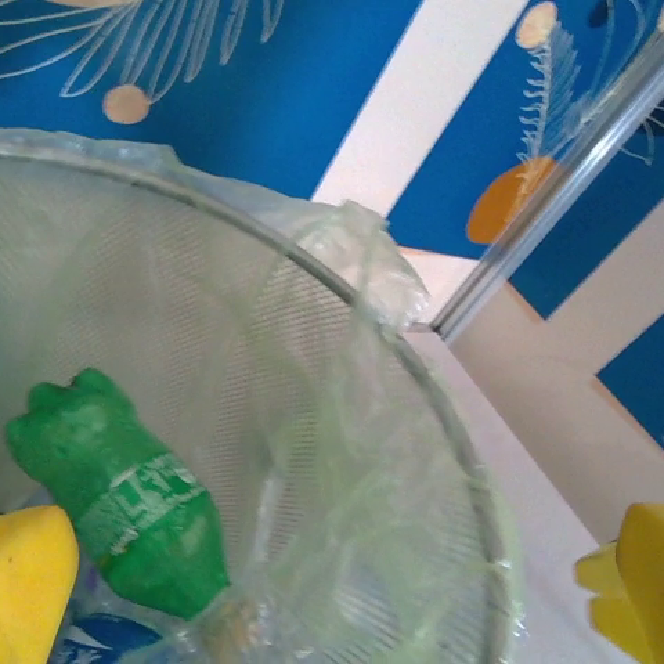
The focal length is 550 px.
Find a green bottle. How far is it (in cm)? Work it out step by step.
Pixel: (145, 519)
Edges: (42, 383), (208, 604)
Size in the image = √((208 - 42)² + (604 - 383)²) = 276 px
True size ≈ 13.7 cm
Depth = focal length × true size / size in the image = 550 × 13.7 / 276 = 27.3 cm
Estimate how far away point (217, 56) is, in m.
0.46
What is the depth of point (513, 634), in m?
0.17
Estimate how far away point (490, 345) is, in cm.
92.5
